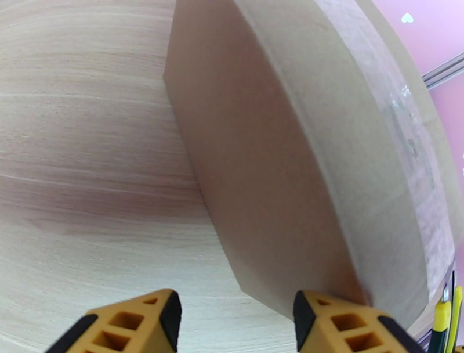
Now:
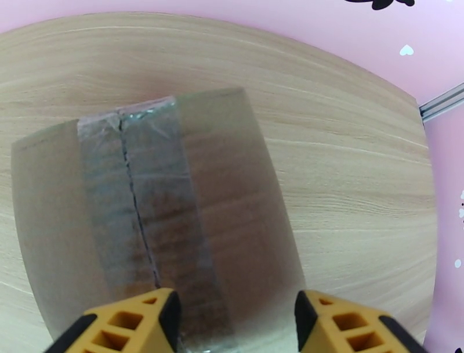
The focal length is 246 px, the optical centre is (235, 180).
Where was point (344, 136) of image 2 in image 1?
hidden
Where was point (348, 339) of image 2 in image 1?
on the gripper
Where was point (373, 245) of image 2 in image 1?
hidden
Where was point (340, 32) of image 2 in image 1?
out of view
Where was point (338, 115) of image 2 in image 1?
hidden
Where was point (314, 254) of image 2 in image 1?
hidden
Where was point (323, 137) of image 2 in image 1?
hidden
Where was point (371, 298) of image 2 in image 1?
hidden
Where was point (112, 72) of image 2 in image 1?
out of view
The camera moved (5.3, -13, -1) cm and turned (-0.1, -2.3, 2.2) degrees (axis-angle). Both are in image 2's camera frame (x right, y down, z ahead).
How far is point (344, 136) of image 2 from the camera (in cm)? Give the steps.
Match in image 1: hidden, so can't triangulate
Depth by eye ~ 35.4 cm
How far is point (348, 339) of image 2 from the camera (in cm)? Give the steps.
Match in image 1: it moves with the camera, so can't triangulate
Depth by eye ~ 5.4 cm
